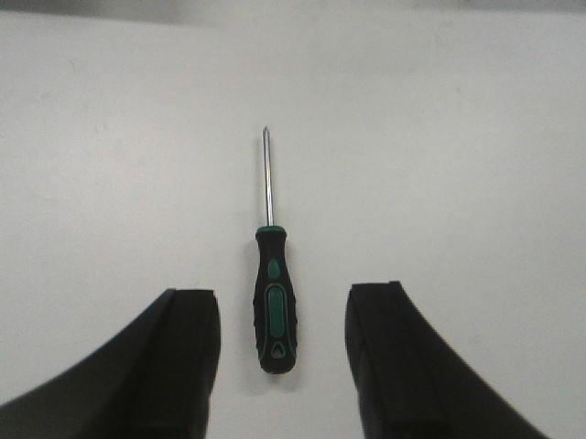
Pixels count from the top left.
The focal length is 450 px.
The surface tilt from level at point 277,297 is 9°.
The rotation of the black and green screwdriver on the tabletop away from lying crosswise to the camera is 87°.
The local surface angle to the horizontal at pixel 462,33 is 0°.
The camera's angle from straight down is 22°.
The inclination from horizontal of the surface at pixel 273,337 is 15°.
